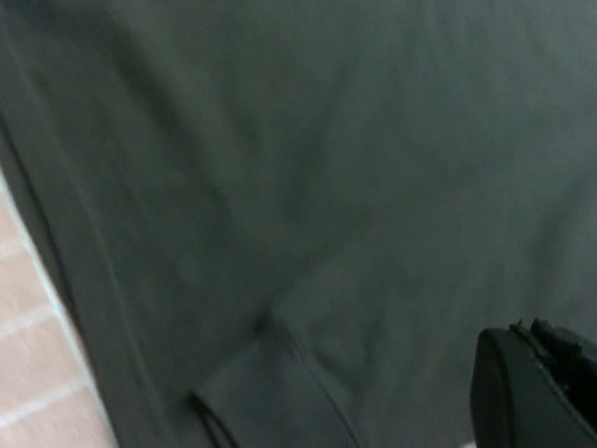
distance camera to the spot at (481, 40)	40.7 centimeters
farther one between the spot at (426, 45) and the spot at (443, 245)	the spot at (426, 45)
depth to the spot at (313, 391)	28.3 centimeters
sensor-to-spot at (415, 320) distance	30.9 centimeters
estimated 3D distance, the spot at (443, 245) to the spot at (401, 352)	7.1 centimeters
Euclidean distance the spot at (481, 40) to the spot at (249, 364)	28.6 centimeters
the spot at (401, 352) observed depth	30.0 centimeters
